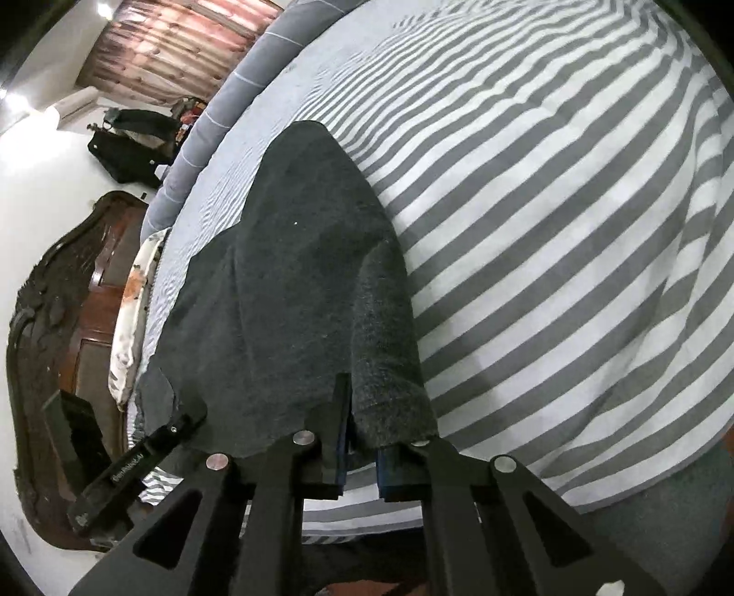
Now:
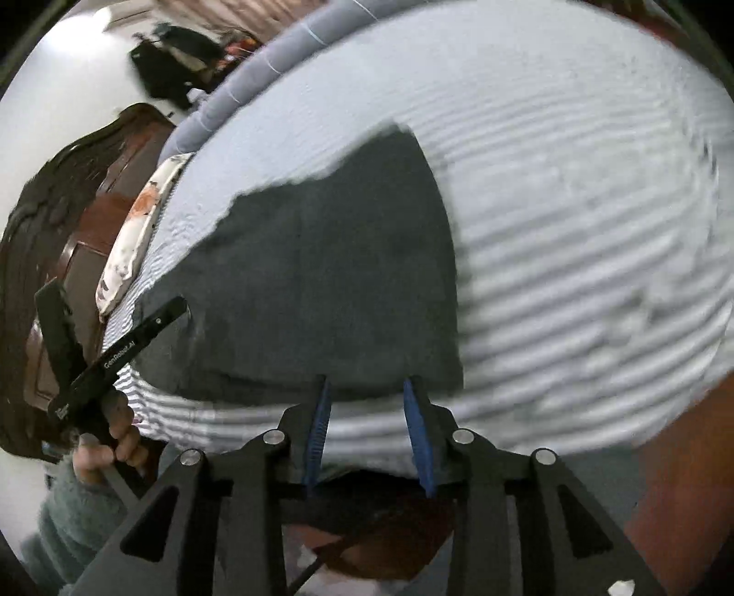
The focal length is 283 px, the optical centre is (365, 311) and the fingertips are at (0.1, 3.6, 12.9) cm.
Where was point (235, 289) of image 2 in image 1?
[198, 362]
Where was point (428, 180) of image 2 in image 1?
[350, 170]
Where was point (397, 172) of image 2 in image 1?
[308, 174]
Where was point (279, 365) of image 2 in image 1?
[243, 443]
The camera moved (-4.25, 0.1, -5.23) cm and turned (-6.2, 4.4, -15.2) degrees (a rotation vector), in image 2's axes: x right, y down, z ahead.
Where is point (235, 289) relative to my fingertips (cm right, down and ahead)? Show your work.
In image 1: (198, 362)
Lens distortion: too large to triangulate
Estimated depth ≈ 26.5 cm
Right of the camera ≈ -13.2 cm
Down from the camera ≈ -2.3 cm
Offset = (right, down, depth) - fingertips = (-13.2, -2.3, 26.5) - (0.1, 3.6, 12.9) = (-13.3, -5.9, 13.6) cm
Between the fingers? no
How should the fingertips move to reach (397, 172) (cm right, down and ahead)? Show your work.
In image 1: (308, 174)
Lens distortion: large, but it has little effect on this depth
Without the rotation = (308, 174) rotated by (6.2, -4.4, 15.2) degrees = (326, 118)
Parallax in x = 326 - 397 = -71 px
Pixels from centre = 326 - 365 = -39 px
Depth = (focal length * move right - pixels from centre * move ahead) / parallax = (283 * (-4.25) - (-39) * (-5.23)) / (-71) = (-1202.75 - 203.97) / (-71) = -1406.72 / (-71) = 19.8 cm
Right of the camera ≈ 2.5 cm
Down from the camera ≈ -10.7 cm
Offset = (right, down, depth) - fingertips = (2.5, -10.7, 19.8) - (0.1, 3.6, 12.9) = (2.4, -14.3, 6.9) cm
Between the fingers? no
